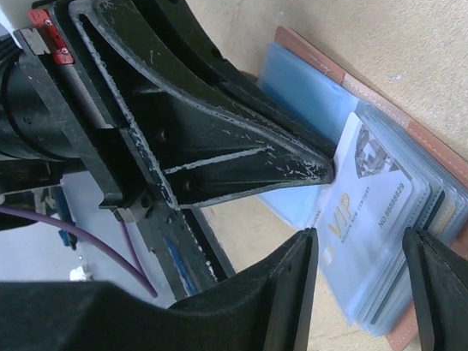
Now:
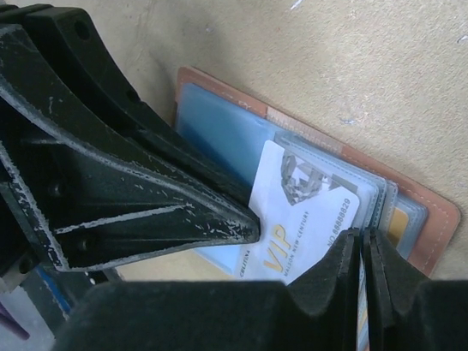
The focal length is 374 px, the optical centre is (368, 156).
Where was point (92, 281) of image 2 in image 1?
[200, 248]
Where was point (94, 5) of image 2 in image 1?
[203, 9]
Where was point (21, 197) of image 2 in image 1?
[137, 140]
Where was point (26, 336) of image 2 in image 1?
[155, 295]
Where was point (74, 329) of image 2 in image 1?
on the gripper
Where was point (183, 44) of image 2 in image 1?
[263, 29]
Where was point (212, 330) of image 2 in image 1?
on the gripper
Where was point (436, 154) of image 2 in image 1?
out of view
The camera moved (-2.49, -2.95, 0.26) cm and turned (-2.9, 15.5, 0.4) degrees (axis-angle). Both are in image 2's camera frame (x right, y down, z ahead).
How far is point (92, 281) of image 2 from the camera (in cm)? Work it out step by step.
Same point in image 1: (200, 248)
Lens distortion: too large to triangulate
Depth by eye ≈ 30.5 cm
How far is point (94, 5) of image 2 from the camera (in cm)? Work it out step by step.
Same point in image 1: (203, 9)
Lens distortion: small
Without the rotation = (203, 9) rotated by (2.9, -15.5, -0.4) degrees = (54, -42)
Parallax in y = -42 - 5 = -47 px
Pixels from centre = -42 - 156 = -198 px
Depth = (focal length * move down - pixels from centre * move ahead) / parallax = (374 * (-2.95) - (-198) * 0.26) / (-47) = (-1103.3 - (-51.48)) / (-47) = -1051.82 / (-47) = 22.4 cm
